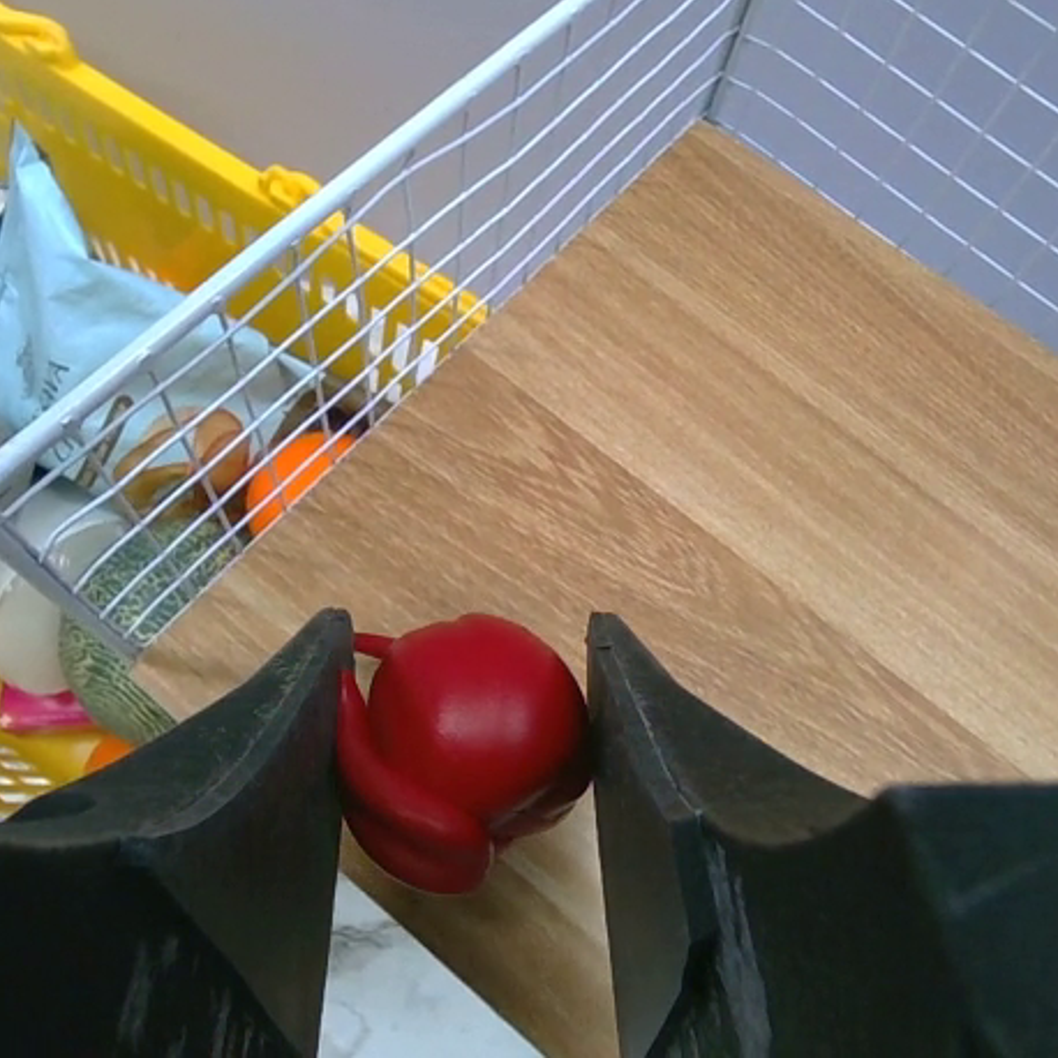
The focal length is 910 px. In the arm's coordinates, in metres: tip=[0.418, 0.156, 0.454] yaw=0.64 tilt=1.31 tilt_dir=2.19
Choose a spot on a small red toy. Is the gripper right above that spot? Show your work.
Small red toy: at (465, 758)
Going straight down, the gripper lands at: (473, 628)
Error right in the picture ~ -0.002 m
Error up in the picture ~ -0.024 m
Picture right, in the arm's axes = (cos(yaw), sin(yaw)) = (cos(0.64), sin(0.64)) = (0.802, 0.597)
Picture up, in the arm's axes = (-sin(yaw), cos(yaw)) = (-0.597, 0.802)
Move = error right * picture right + error up * picture up = -0.002 * (0.802, 0.597) + (-0.024) * (-0.597, 0.802) = (0.013, -0.020) m
Target = tip + move = (0.418, 0.156) + (0.013, -0.020) = (0.431, 0.136) m
Length of the move = sqrt(0.013**2 + (-0.020)**2) = 0.024 m
Lined up (within 0.02 m)? 0.024 >= 0.02, so no
